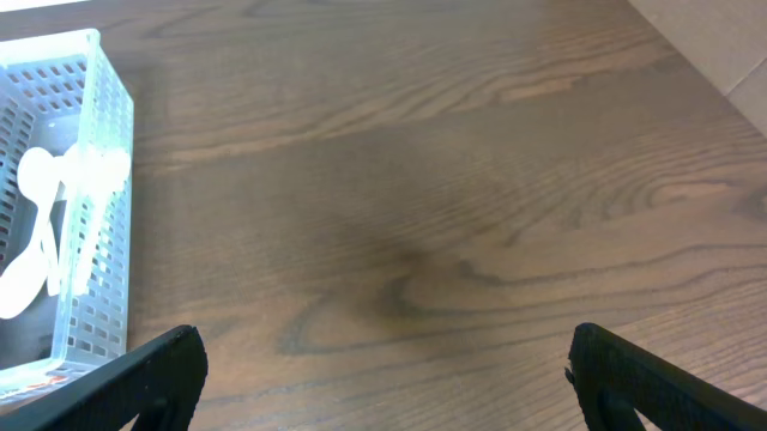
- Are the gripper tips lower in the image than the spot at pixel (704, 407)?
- No.
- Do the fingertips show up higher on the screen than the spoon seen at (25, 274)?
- No.
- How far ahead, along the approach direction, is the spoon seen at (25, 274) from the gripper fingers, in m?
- About 0.215 m.
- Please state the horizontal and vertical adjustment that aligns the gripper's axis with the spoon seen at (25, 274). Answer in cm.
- 31.6 cm left / 12.1 cm down.
